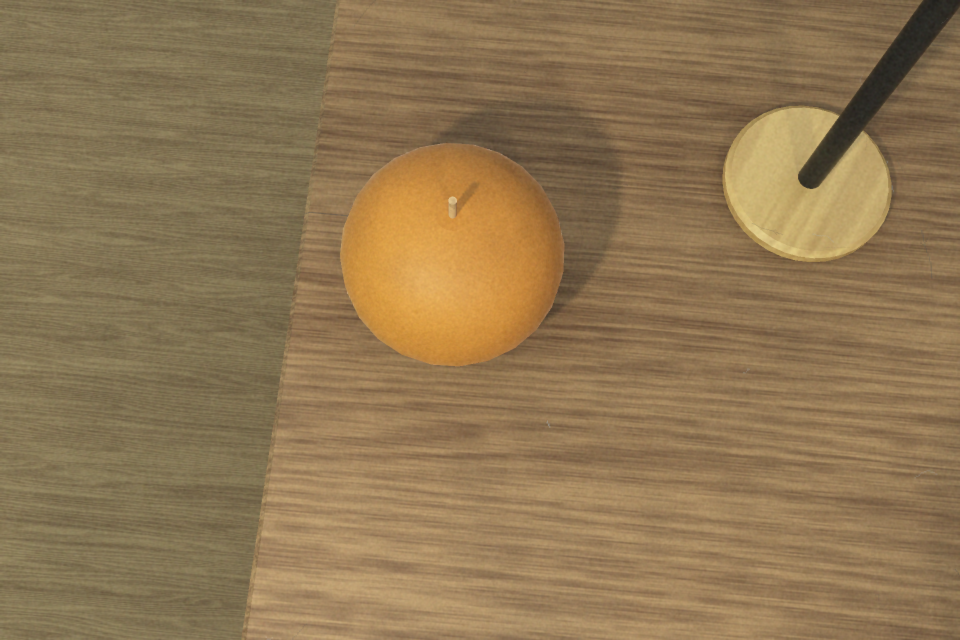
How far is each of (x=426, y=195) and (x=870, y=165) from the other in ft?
0.584

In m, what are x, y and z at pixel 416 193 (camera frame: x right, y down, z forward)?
(-0.019, -0.038, 0.318)

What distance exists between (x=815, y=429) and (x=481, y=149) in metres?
0.153

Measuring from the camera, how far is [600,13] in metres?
0.416

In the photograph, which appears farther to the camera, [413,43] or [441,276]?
[413,43]

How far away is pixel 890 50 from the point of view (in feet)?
1.002

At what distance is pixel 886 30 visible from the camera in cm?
41.7

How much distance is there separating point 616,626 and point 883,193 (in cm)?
18.5

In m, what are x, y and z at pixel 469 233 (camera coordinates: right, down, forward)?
(-0.003, -0.026, 0.313)

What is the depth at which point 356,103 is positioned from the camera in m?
0.401

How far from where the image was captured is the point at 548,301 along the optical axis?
0.335m

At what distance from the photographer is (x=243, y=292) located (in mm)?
1063

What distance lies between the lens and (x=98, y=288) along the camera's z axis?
1.060m

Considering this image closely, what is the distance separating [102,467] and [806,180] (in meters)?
0.811

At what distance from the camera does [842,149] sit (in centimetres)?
35.6

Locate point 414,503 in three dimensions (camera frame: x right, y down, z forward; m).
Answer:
(-0.022, 0.062, 0.355)

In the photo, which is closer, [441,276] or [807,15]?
[441,276]

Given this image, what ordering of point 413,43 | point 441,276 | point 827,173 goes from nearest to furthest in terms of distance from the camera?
point 441,276
point 827,173
point 413,43

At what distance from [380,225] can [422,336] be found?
0.036 metres

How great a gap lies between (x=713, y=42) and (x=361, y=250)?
180mm

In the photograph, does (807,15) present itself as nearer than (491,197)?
No

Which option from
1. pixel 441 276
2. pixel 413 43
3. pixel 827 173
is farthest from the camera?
pixel 413 43

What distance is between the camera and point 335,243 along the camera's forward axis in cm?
38.3
